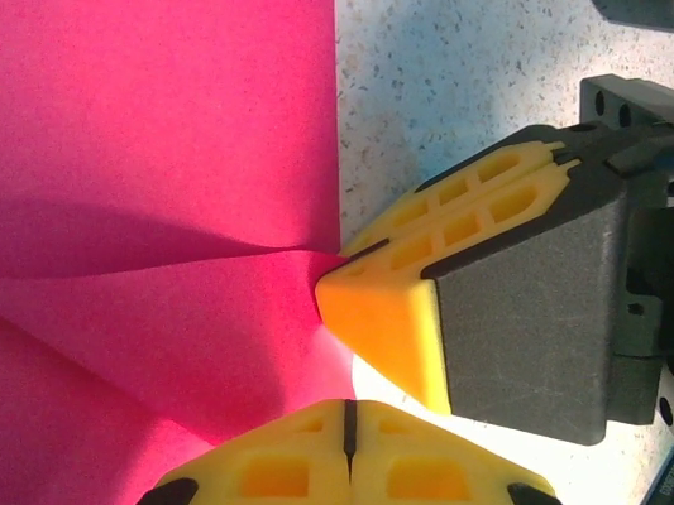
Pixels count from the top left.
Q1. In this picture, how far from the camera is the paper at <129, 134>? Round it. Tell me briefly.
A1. The paper at <129, 134> appears at a camera distance of 0.10 m.

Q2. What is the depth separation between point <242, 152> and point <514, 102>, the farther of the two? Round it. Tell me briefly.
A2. The front-to-back separation from point <242, 152> back to point <514, 102> is 0.07 m.

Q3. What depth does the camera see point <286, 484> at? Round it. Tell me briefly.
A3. The z-distance from the camera to point <286, 484> is 0.07 m.

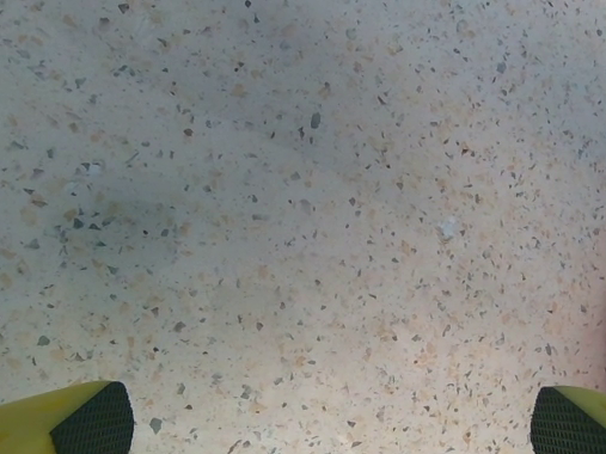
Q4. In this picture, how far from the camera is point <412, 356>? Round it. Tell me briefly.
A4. Point <412, 356> appears at a camera distance of 0.17 m.

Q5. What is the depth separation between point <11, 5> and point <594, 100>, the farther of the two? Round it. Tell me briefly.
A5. The front-to-back separation from point <11, 5> back to point <594, 100> is 0.08 m.

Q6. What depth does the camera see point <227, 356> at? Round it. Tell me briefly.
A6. The z-distance from the camera to point <227, 356> is 0.14 m.

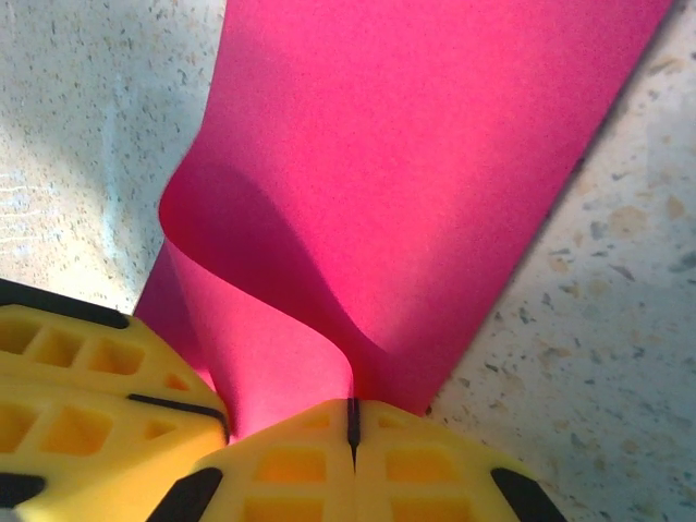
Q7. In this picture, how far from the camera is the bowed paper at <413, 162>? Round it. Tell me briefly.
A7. The bowed paper at <413, 162> appears at a camera distance of 0.08 m.

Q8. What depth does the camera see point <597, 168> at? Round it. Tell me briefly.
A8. The z-distance from the camera to point <597, 168> is 0.06 m.

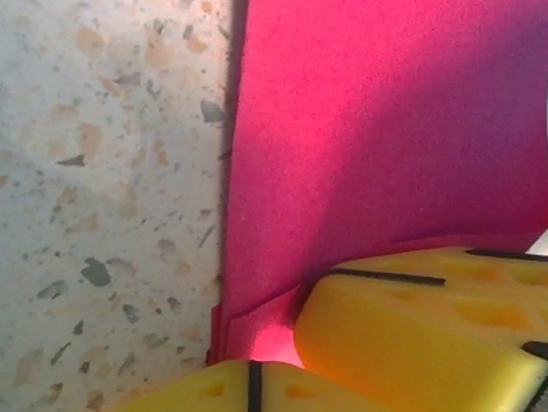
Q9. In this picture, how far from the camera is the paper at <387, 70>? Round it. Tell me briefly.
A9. The paper at <387, 70> appears at a camera distance of 0.09 m.

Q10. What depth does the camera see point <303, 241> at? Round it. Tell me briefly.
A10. The z-distance from the camera to point <303, 241> is 0.10 m.

